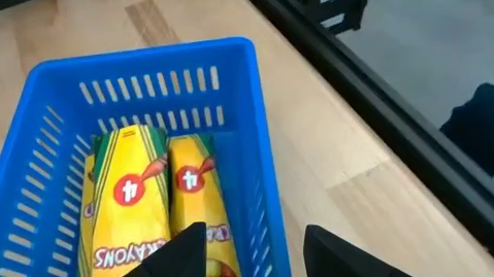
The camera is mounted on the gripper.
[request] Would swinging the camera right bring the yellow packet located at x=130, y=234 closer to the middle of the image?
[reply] no
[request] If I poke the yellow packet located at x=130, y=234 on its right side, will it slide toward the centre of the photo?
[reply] no
